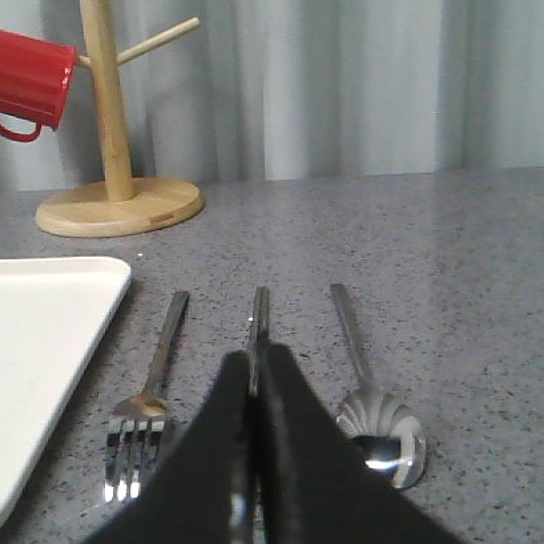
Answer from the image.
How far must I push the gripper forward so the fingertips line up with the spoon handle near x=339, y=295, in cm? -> 26.6
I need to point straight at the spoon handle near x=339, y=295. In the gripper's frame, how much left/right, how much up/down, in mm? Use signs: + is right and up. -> (53, -117)
